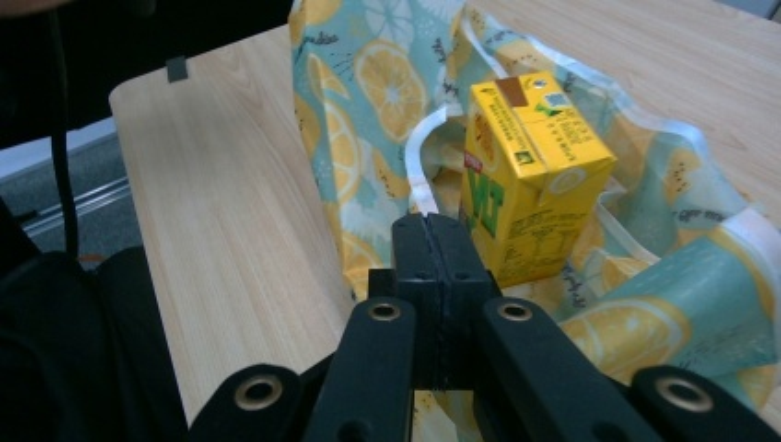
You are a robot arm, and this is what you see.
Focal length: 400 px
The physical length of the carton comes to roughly 4.2 inches.
